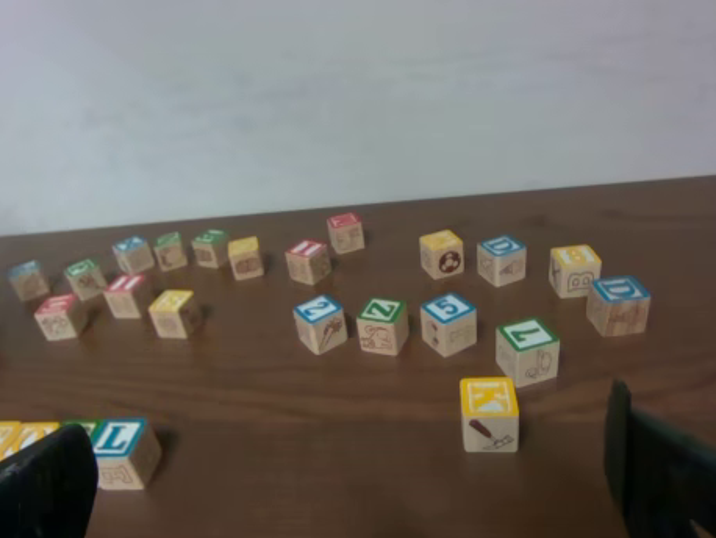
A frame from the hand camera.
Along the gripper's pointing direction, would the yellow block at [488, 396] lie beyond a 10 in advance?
no
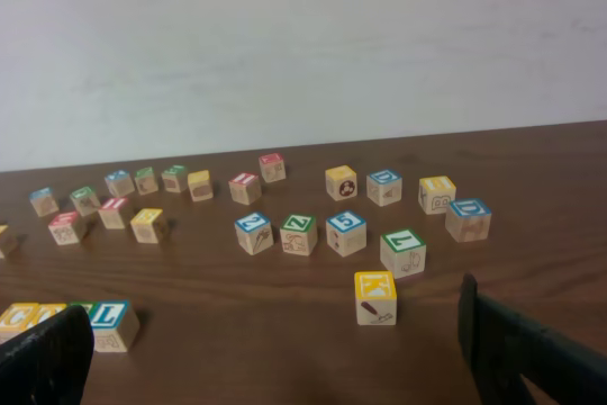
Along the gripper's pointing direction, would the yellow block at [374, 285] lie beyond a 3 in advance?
yes
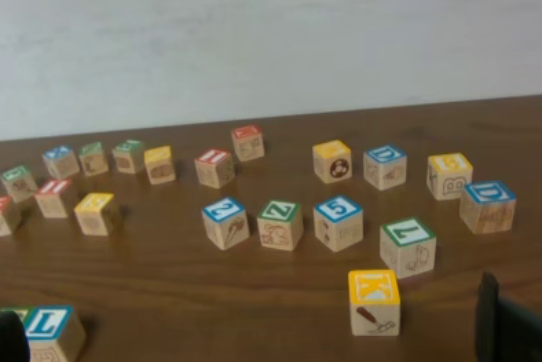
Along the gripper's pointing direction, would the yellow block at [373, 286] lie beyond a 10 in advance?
no
